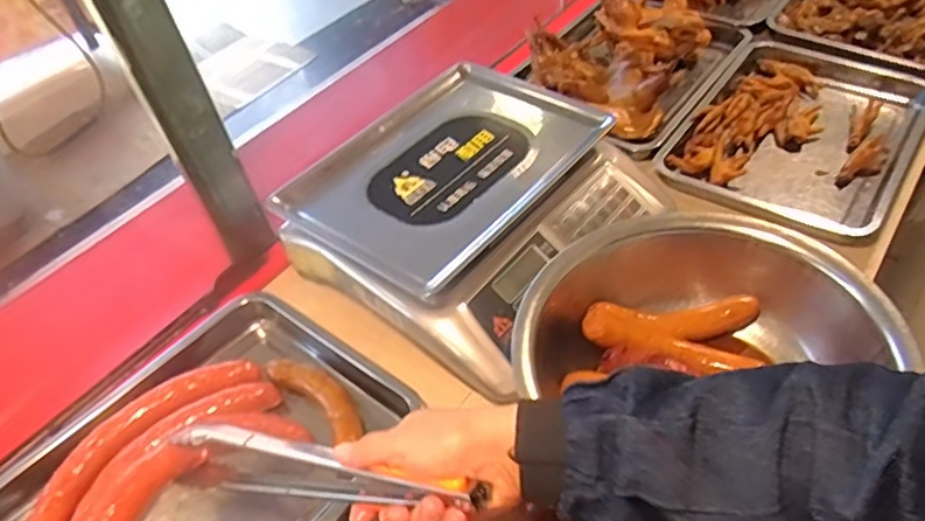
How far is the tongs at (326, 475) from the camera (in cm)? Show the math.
Endpoints: (177, 443), (485, 503)
Physical size ≈ 23.9 cm
Size in pixels = √((485 − 177)² + (503 − 443)²) = 314 px
Focal length ≈ 660 px
Distance = focal length × physical size ÷ size in pixels = 660 × 23.9 ÷ 314 = 50.2 cm
